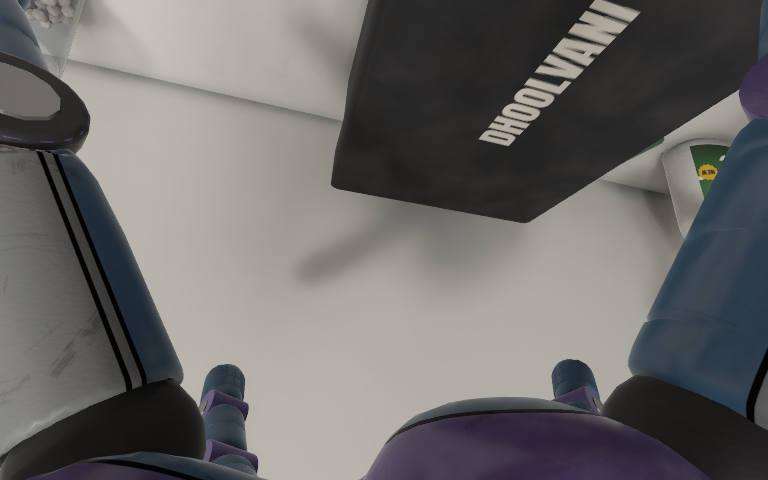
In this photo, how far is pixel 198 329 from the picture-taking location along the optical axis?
32.4 centimetres

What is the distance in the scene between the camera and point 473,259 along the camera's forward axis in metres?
0.420

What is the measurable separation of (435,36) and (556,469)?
19.9 cm

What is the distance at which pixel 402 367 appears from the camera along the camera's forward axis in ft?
1.177

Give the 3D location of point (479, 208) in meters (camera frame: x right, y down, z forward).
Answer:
(0.090, -0.030, 0.355)

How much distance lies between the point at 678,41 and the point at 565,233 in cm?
31.1

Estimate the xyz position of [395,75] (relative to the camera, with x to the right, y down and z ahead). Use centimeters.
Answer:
(0.6, -9.2, 21.2)

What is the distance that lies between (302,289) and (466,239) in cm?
18.9

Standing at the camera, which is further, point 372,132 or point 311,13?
point 311,13

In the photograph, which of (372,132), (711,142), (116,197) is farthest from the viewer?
(711,142)

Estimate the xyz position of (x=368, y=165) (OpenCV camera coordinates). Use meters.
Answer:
(-0.012, -0.059, 0.299)

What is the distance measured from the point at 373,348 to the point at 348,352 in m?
0.024

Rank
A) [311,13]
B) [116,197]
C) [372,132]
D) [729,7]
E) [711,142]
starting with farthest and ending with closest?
[711,142] → [116,197] → [311,13] → [372,132] → [729,7]

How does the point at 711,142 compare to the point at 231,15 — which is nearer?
the point at 231,15

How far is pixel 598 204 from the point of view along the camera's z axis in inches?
19.70

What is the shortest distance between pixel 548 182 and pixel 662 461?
1.003 ft

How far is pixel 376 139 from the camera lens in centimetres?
26.7

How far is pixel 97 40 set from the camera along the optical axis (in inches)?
13.73

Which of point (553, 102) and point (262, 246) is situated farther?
point (262, 246)

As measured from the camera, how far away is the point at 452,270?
40.9 centimetres

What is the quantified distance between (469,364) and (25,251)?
1.223 feet

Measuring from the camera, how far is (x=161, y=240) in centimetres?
34.1

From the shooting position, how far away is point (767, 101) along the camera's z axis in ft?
0.199
